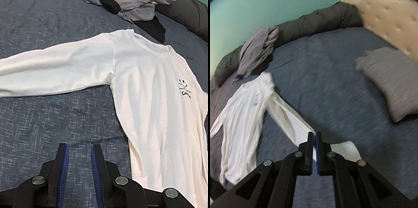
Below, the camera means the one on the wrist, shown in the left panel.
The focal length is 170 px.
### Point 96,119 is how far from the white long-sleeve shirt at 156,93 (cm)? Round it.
Best guess: 22 cm.

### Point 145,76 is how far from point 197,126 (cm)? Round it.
Best guess: 25 cm.

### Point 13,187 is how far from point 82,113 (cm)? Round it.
Best guess: 20 cm.

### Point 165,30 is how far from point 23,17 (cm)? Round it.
Best guess: 63 cm.

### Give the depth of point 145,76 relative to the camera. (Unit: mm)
I'd say 484 mm.

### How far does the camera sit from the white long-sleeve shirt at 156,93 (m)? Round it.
It's about 0.47 m away.

